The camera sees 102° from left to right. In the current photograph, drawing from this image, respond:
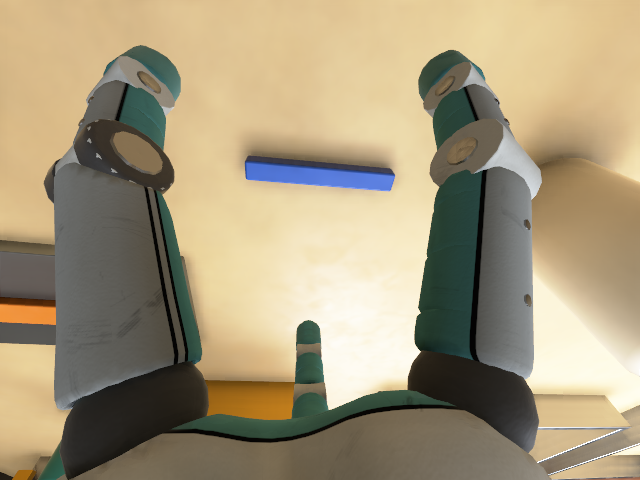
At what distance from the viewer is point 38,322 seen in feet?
0.920

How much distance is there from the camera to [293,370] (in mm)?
428

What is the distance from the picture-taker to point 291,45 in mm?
164

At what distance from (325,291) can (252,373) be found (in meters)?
0.230

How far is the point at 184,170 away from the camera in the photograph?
8.30 inches

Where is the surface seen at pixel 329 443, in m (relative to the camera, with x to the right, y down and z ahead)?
(0.001, 0.026, 0.033)

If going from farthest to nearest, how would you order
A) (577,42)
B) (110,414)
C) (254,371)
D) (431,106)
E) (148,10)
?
(254,371) → (577,42) → (148,10) → (431,106) → (110,414)

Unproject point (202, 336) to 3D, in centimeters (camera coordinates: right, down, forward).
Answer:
(-16.2, 13.3, 35.5)

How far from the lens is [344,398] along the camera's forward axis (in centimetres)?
51.0

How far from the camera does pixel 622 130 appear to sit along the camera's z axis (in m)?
0.209

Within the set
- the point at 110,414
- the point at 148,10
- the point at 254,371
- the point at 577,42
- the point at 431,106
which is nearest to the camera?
the point at 110,414

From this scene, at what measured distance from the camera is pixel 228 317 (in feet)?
1.091

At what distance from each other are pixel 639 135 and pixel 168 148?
0.381 meters

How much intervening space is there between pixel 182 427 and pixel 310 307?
299mm

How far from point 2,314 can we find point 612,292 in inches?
20.48

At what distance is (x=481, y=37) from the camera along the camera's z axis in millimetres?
167

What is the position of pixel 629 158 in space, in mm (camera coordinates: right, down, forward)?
(270, -71, 225)

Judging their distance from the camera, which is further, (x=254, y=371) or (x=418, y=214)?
(x=254, y=371)

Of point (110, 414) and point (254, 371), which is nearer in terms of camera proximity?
point (110, 414)

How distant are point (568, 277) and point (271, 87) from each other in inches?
9.56

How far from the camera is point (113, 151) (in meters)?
0.051

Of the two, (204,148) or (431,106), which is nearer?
(431,106)

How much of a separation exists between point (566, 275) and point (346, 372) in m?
0.356
